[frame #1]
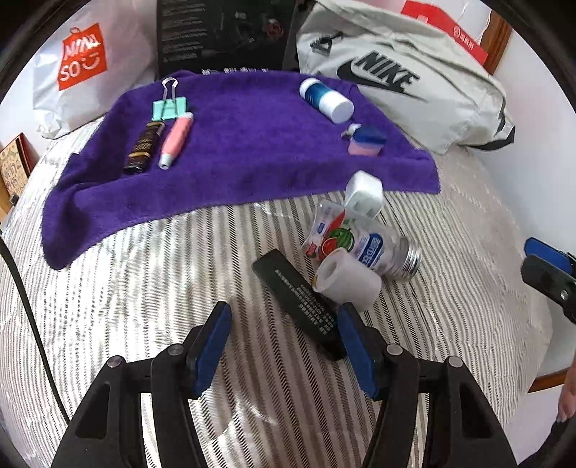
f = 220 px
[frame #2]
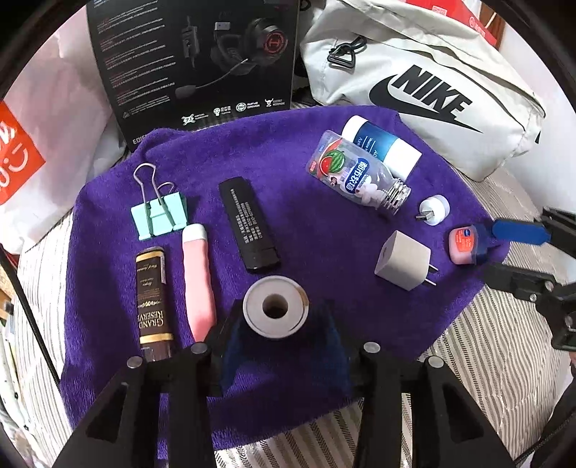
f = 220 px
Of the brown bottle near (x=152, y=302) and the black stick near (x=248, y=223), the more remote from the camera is the black stick.
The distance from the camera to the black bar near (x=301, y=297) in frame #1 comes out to 0.13m.
